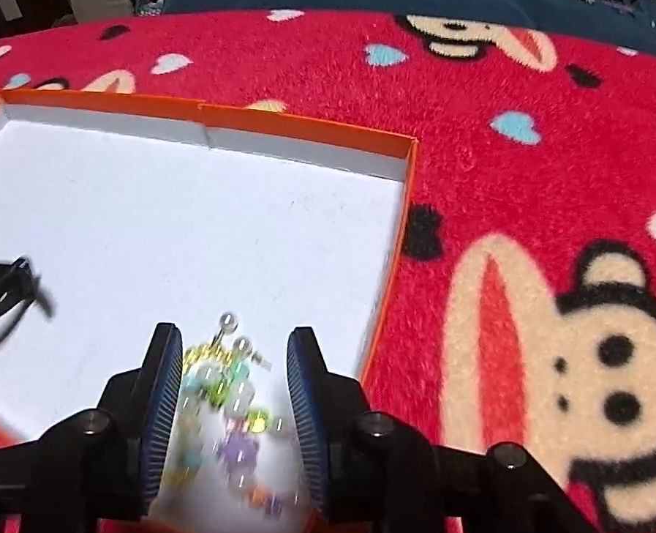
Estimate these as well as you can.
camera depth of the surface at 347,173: 0.23 metres
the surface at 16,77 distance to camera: 0.32 metres
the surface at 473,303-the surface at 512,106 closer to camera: The surface at 473,303
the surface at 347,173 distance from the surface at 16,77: 0.34 metres
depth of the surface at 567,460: 0.15 metres
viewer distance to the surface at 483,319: 0.19 metres
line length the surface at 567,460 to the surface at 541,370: 0.04 metres
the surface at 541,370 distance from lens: 0.17 metres
